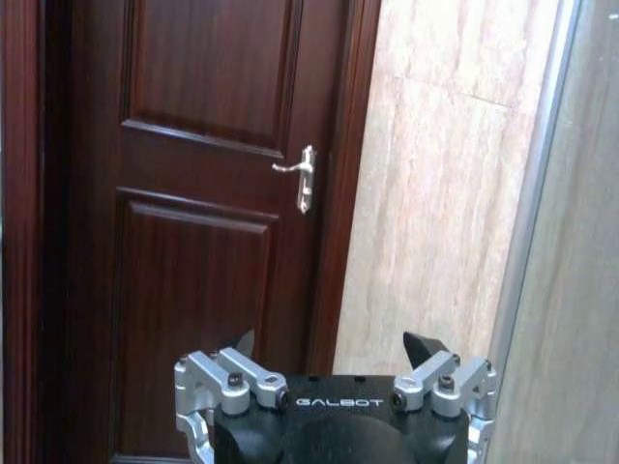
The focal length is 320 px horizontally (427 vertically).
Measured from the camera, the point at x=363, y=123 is 33 inches away.
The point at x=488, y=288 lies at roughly 38 inches from the camera.
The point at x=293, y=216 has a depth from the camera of 38 inches.
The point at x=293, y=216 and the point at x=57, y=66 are 26 inches apart.
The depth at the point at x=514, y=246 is 38 inches.
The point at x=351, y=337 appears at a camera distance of 37 inches.
